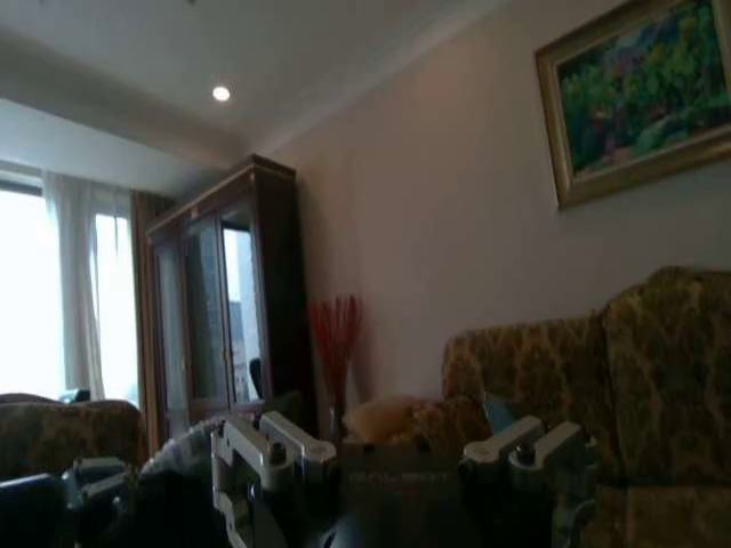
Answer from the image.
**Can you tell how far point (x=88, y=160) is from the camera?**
2.82 meters.

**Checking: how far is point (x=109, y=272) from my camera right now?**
3.32 meters.

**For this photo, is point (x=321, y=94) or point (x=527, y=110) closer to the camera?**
Point (x=527, y=110).

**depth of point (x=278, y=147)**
3.15 meters.

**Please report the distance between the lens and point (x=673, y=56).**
1.67 meters.

